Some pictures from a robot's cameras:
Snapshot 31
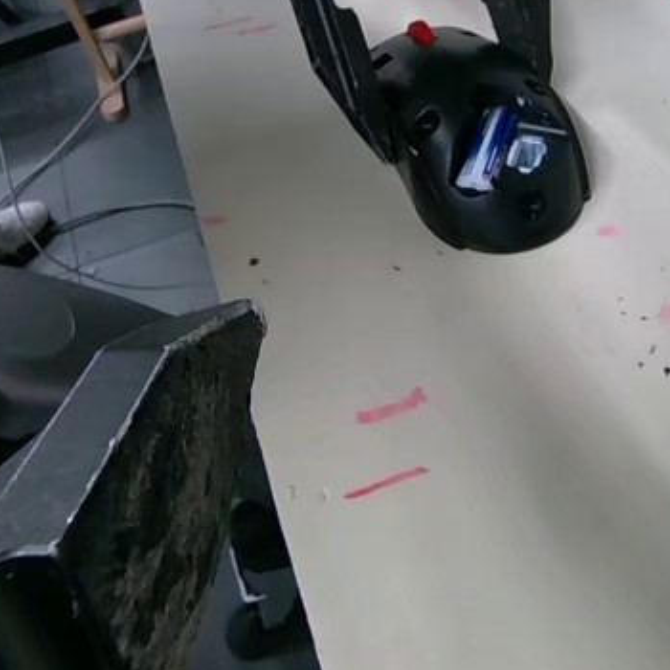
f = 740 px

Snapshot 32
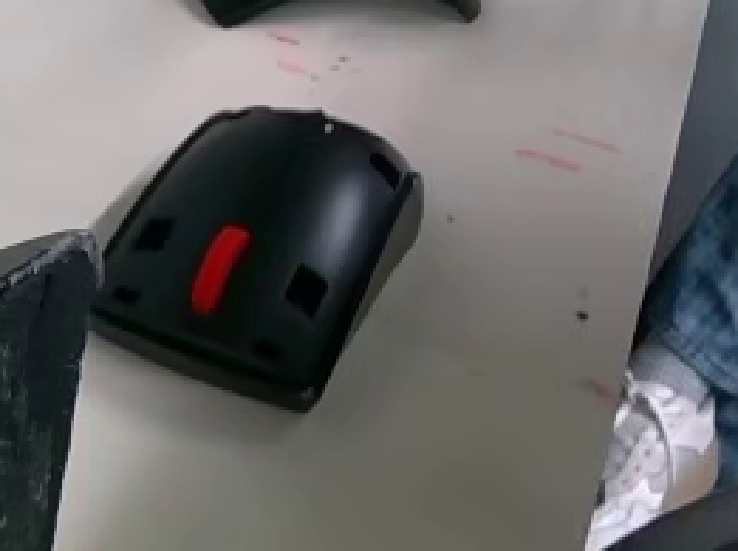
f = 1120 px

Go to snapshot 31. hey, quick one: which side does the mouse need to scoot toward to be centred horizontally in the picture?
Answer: Left
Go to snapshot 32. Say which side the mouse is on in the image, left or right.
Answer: Left
